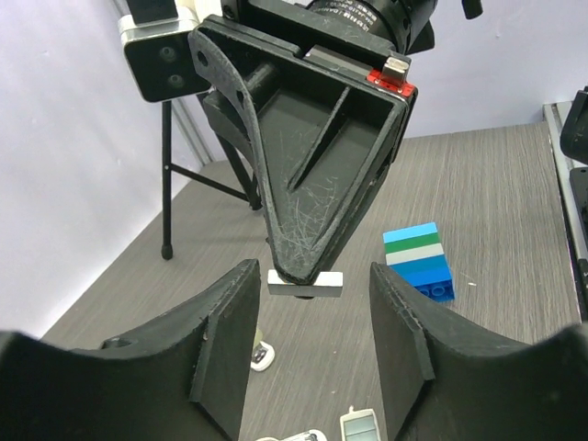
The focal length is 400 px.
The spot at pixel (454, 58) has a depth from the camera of 0.642 m.
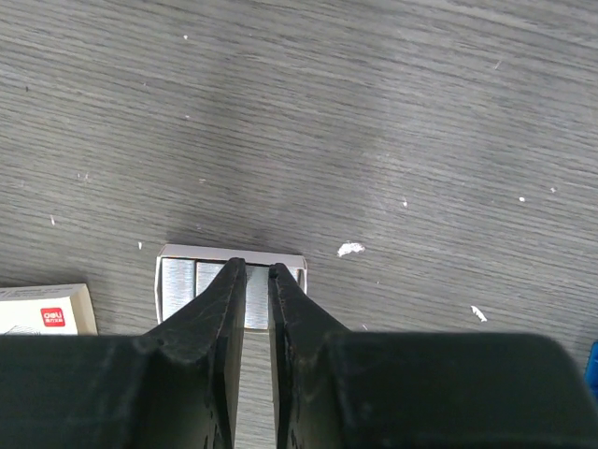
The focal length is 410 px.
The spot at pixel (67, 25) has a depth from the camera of 0.129 m.
